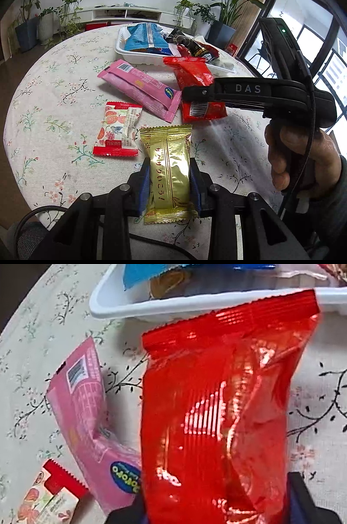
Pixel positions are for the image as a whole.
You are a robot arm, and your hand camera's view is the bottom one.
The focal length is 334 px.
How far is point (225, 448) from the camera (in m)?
0.09
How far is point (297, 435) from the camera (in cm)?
13.7
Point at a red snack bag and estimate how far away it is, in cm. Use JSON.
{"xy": [221, 444], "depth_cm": 9.1}
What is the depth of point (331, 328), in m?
0.16
